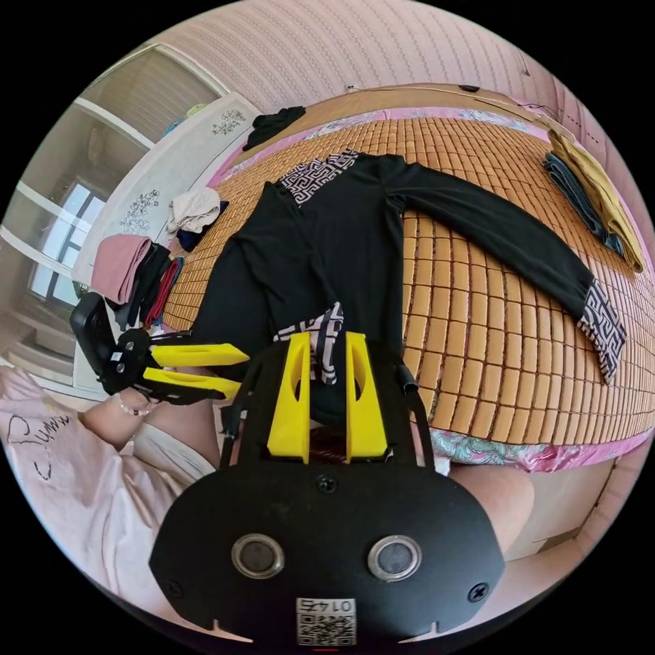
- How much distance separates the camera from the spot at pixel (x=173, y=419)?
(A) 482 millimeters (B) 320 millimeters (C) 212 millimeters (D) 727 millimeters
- B
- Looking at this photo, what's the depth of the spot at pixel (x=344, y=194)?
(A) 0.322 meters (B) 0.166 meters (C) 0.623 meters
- A
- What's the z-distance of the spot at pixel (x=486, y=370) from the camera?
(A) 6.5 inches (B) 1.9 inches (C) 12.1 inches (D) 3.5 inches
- A
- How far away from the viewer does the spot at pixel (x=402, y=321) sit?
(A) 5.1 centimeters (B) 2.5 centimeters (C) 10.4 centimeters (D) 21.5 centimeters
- D
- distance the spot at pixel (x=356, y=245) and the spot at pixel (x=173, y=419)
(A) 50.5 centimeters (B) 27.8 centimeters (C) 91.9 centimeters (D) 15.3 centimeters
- A
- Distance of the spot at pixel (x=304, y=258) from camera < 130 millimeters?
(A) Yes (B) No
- B
